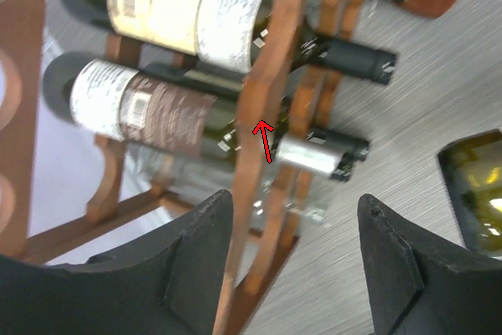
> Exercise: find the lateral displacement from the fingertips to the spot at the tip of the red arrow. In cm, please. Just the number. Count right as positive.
-1.9
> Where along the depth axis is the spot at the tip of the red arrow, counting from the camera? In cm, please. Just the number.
18.8
